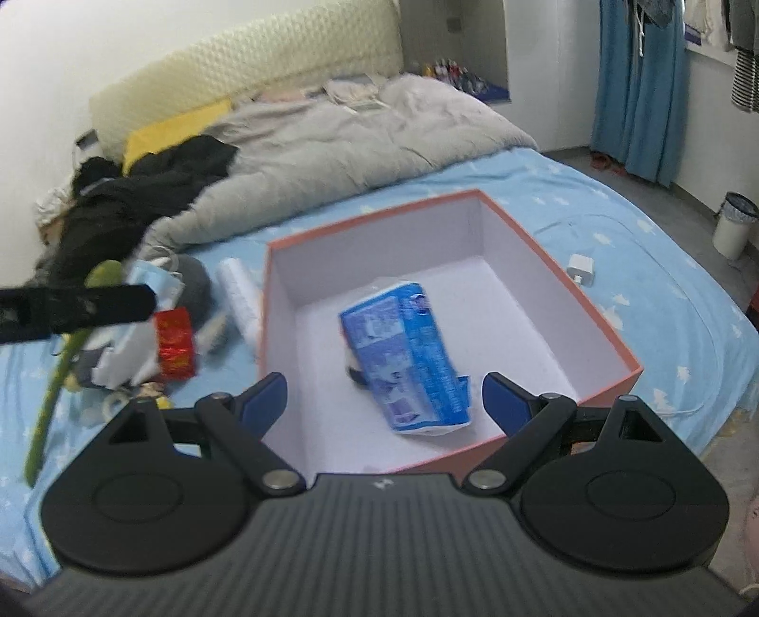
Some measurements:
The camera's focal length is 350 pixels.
Estimate the distance between the camera and the blue packet at column 393, row 339. Report lengths in cm. Roughly is fine.
About 32 cm

Give the true size of the blue packet at column 393, row 339 along its longest axis. Report lengths in cm. Roughly is fine.
About 15 cm

